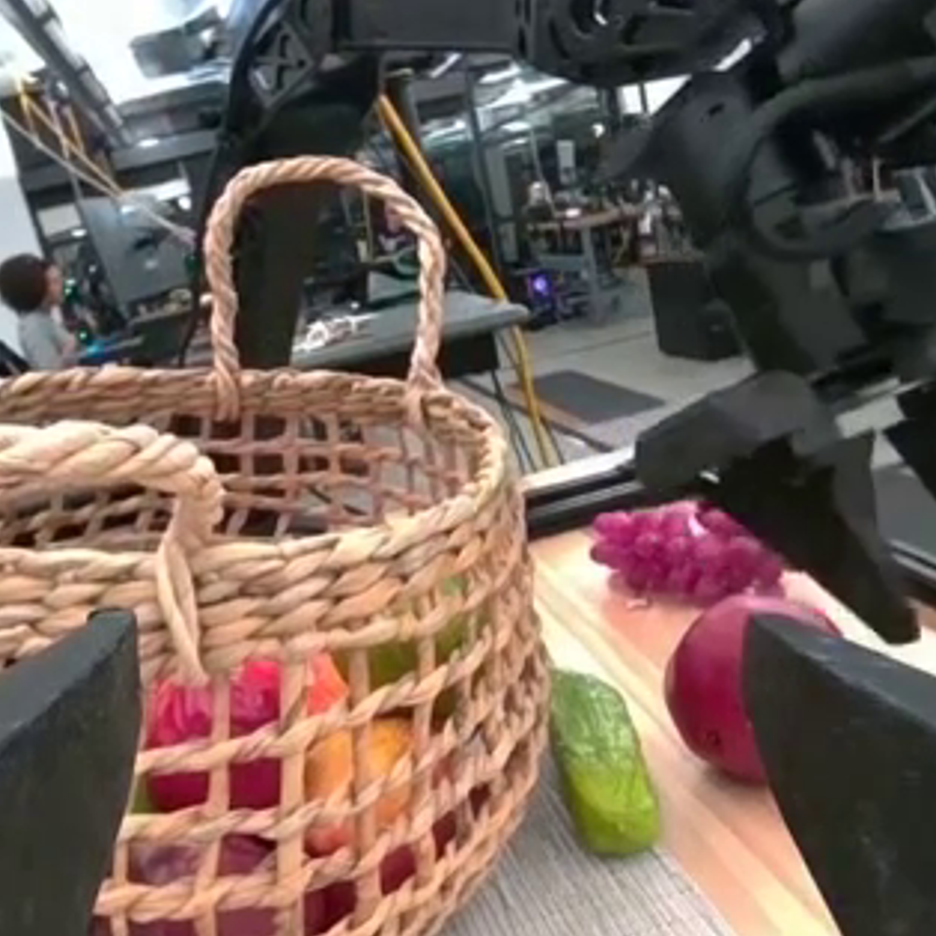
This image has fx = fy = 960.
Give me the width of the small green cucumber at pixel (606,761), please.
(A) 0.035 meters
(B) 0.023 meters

A

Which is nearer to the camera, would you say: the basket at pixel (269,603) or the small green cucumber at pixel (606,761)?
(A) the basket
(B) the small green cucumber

A

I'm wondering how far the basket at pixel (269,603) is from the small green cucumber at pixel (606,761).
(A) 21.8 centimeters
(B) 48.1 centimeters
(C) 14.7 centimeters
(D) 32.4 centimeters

A

